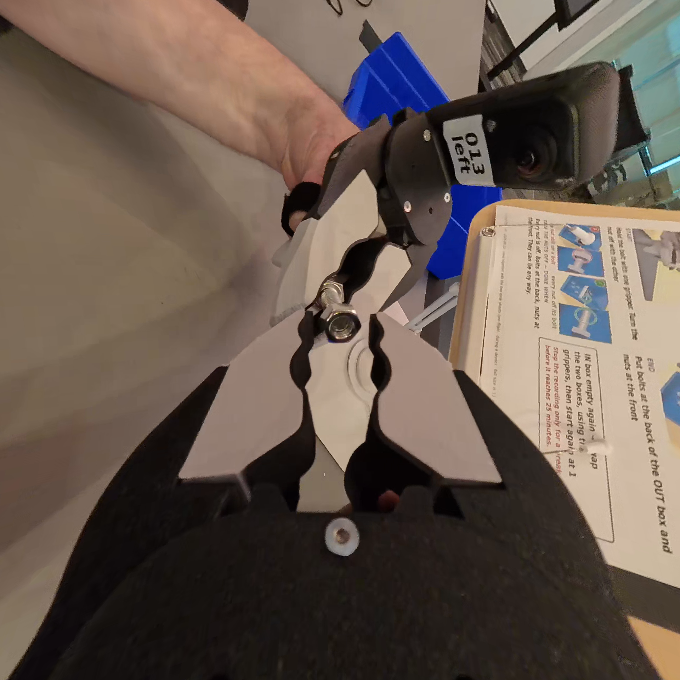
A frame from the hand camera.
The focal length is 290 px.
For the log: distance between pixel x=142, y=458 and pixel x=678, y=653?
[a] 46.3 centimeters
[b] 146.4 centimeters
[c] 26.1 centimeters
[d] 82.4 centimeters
c
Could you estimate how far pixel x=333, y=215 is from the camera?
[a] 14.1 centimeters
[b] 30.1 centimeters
a
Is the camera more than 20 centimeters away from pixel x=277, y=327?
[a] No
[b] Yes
a
